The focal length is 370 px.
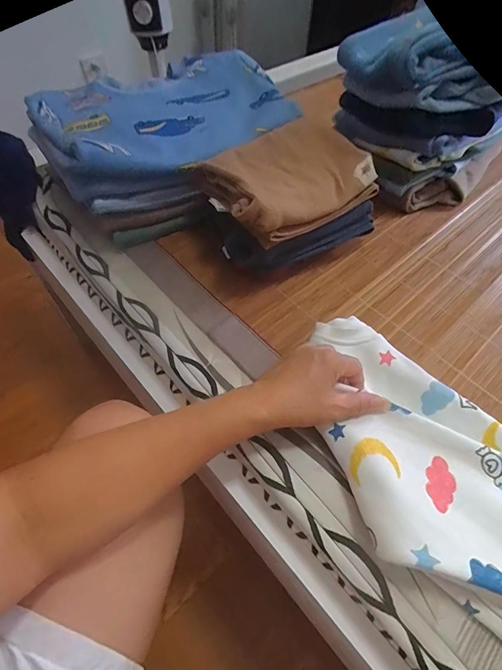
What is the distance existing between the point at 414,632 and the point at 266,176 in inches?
18.37

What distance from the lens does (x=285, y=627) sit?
649 mm

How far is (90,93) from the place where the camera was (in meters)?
0.52

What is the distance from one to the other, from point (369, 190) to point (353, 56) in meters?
0.21

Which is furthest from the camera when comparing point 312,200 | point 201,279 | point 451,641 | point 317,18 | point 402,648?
point 317,18

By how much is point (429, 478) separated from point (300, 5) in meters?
1.52

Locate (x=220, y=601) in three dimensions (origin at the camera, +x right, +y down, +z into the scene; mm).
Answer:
(-55, 479, 666)

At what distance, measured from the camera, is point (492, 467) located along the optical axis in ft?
1.15

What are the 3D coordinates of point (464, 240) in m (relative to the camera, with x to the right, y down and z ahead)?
(0.328, -0.145, 0.569)

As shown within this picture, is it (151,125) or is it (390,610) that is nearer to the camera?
(390,610)

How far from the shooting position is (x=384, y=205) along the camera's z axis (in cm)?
60.0

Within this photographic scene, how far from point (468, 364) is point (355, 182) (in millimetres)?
263

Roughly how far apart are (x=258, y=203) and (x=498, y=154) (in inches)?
23.39

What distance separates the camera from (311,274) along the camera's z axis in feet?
1.69

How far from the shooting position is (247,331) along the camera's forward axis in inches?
17.93

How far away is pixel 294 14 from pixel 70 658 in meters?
1.65

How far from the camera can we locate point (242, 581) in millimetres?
682

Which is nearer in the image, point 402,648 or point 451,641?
point 451,641

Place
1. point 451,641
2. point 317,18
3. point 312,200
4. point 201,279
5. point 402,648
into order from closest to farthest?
point 451,641 < point 402,648 < point 312,200 < point 201,279 < point 317,18

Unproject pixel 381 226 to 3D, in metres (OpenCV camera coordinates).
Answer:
(0.207, -0.173, 0.588)

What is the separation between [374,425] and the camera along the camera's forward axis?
362 millimetres

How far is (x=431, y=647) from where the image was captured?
291mm

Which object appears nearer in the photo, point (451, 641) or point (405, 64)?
point (451, 641)
